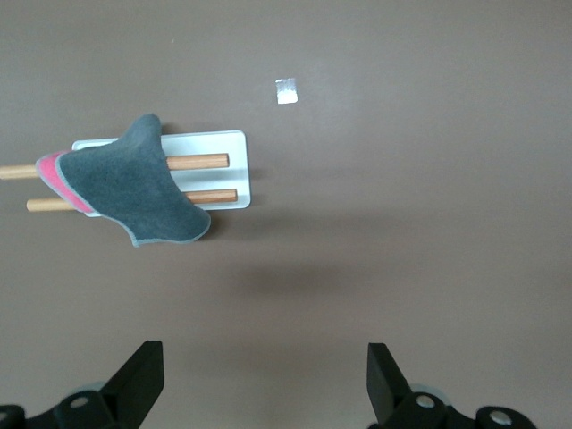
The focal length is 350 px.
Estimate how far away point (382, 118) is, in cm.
46.3
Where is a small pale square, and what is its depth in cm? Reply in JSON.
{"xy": [287, 91], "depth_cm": 46.0}
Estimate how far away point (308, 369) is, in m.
0.534
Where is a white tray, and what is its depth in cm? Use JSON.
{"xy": [214, 140], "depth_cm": 47.3}
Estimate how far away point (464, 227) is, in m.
0.487
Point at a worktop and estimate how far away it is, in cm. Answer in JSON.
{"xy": [430, 197], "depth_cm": 48.1}
